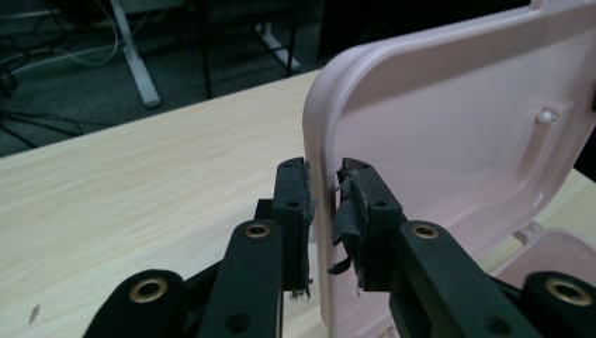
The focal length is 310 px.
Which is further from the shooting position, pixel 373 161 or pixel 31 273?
pixel 31 273

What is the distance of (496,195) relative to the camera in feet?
0.78

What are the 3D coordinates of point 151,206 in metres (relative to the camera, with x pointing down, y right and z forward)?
(0.043, -0.172, 0.357)

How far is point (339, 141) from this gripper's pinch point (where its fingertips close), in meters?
0.03

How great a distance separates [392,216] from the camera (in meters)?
0.08

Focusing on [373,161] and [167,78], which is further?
[167,78]

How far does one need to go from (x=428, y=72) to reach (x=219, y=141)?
0.33m

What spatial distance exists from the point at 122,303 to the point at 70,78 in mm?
1831

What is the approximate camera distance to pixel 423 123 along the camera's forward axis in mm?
170

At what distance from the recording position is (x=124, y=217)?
0.34 m

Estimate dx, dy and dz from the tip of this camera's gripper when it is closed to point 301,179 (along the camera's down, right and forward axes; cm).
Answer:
(-0.4, -0.8, -1.9)

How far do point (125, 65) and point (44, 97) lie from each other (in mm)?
389

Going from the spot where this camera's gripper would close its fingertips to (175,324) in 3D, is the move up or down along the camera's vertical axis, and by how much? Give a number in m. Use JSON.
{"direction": "down", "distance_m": 0.020}

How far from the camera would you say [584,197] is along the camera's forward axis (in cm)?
43.0

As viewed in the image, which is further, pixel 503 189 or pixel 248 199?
pixel 248 199

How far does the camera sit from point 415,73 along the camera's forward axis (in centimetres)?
14.4

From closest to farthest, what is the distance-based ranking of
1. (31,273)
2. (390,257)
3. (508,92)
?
(390,257) → (508,92) → (31,273)

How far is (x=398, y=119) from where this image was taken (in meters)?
0.16

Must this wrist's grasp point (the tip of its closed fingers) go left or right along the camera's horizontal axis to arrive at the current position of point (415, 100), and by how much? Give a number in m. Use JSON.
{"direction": "right", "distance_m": 0.052}

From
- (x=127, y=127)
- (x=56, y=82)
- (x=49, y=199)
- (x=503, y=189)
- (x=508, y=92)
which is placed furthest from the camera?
(x=56, y=82)

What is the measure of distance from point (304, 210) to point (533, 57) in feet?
0.64

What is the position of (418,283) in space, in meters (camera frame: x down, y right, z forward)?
(0.023, 0.024, 0.061)

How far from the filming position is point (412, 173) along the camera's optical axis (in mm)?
186

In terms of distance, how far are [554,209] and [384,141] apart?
40.0 cm

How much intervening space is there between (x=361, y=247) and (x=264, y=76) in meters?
1.65

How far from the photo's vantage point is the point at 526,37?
0.566 ft

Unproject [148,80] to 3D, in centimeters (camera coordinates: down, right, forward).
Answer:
(-42.2, -71.7, 145.4)
